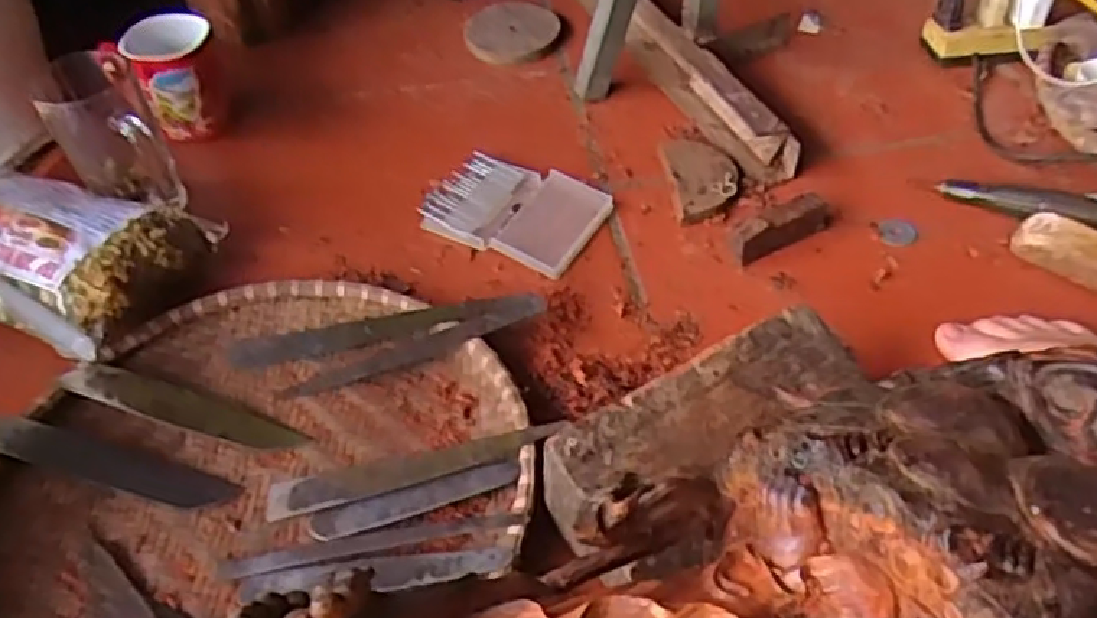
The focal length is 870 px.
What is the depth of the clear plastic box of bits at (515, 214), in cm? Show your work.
Edge pixels: (441, 181), (591, 239)
Physical size ~ 13.3 cm
Size in pixels = sqrt((591 - 441)**2 + (239 - 181)**2) = 161 px
Depth = focal length * physical size / size in pixels = 870 * 13.3 / 161 = 71.9 cm
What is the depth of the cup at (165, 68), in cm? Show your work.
Edge pixels: (158, 13), (186, 141)
Physical size ~ 12.0 cm
Size in pixels = sqrt((186 - 158)**2 + (141 - 13)**2) = 131 px
Depth = focal length * physical size / size in pixels = 870 * 12.0 / 131 = 79.7 cm
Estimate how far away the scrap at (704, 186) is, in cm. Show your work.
Edge pixels: (676, 138), (701, 220)
Physical size ~ 7.3 cm
Size in pixels = sqrt((701 - 676)**2 + (220 - 138)**2) = 86 px
Depth = focal length * physical size / size in pixels = 870 * 7.3 / 86 = 73.8 cm
